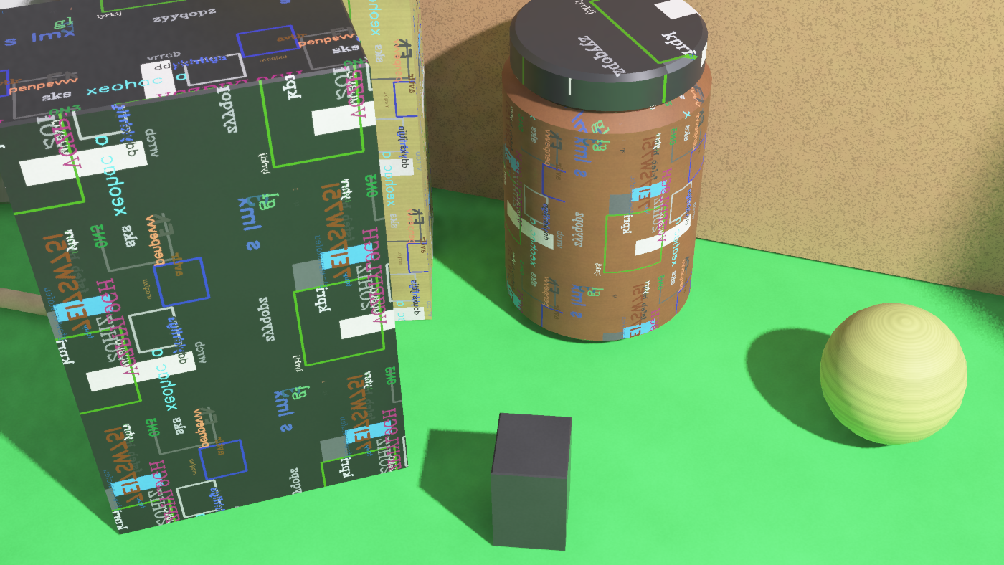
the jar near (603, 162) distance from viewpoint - 17.2in
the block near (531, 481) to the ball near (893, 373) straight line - 5.0in
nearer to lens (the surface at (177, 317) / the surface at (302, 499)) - the surface at (177, 317)
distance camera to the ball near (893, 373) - 16.7in
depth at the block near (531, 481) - 15.8in
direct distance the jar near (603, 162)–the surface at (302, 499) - 6.1in
